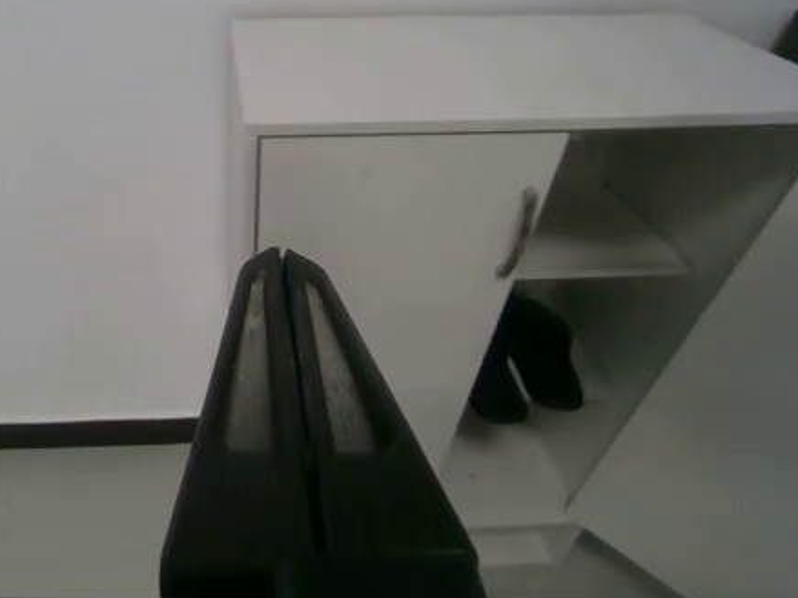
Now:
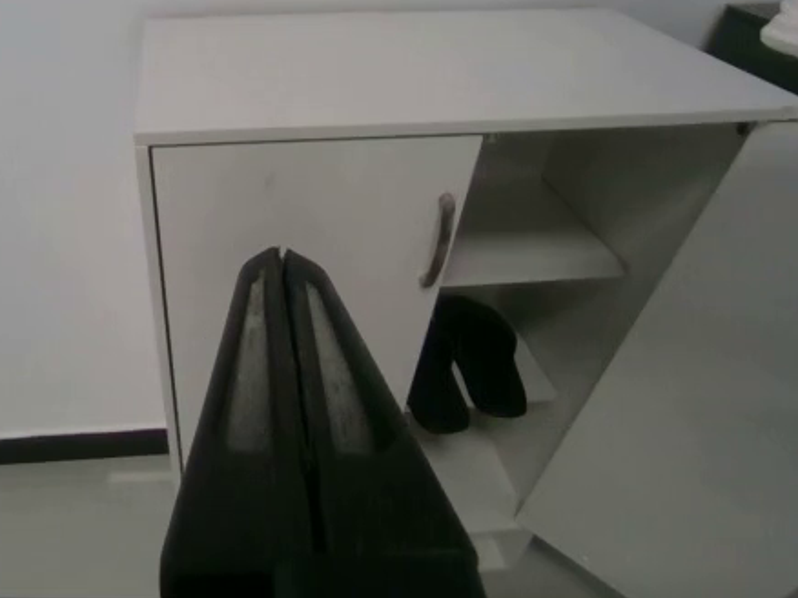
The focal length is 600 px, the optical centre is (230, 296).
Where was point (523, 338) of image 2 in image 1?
[580, 334]
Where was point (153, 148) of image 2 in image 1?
[262, 139]
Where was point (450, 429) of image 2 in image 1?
[508, 420]
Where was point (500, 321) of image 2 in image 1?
[554, 317]
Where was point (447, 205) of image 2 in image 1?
[530, 198]
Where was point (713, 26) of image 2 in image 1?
[782, 30]
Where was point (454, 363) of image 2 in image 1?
[509, 358]
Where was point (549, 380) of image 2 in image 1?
[605, 376]
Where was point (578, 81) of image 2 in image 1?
[657, 82]
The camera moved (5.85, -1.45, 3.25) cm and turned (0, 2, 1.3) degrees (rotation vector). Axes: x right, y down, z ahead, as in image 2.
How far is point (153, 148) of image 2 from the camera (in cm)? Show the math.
In image 1: (262, 139)
Lens distortion: small
Corrected for the turn = (262, 139) rotated by (0, -2, -1.3) degrees = (237, 139)
Disparity in x = 237 - 153 = 84 px
Pixels from centre = 237 - 230 = 7 px
Depth = (focal length · move right - pixels from centre · move ahead) / disparity = (600 · 5.85 - 7 · 3.25) / 84 = (3510 - 22.75) / 84 = 3487.25 / 84 = 41.5 cm
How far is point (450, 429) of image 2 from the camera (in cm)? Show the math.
In image 1: (508, 420)
Lens distortion: small
Corrected for the turn = (508, 420) rotated by (0, -2, -1.3) degrees = (486, 412)
Disparity in x = 486 - 450 = 36 px
Pixels from centre = 486 - 230 = 256 px
Depth = (focal length · move right - pixels from centre · move ahead) / disparity = (600 · 5.85 - 256 · 3.25) / 36 = (3510 - 832) / 36 = 2678 / 36 = 74.4 cm
